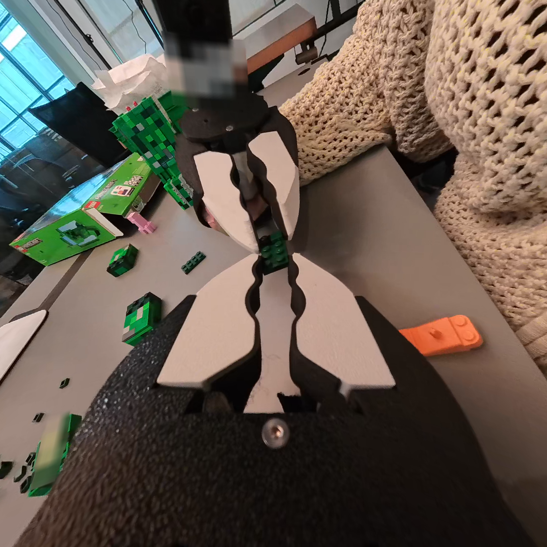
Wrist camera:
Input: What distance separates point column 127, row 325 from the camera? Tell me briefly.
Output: Roughly 23.9 centimeters.
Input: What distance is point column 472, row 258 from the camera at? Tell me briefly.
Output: 15.9 centimeters, roughly.
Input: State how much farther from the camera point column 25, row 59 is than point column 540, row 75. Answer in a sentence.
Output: Point column 25, row 59 is farther by 312.5 centimeters.
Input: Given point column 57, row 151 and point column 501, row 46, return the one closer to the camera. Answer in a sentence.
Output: Point column 501, row 46 is closest.
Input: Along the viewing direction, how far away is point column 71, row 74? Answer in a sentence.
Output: The camera is 317.2 centimeters from point column 71, row 74.
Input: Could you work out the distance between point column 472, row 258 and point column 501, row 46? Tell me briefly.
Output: Somewhere around 11.3 centimeters.
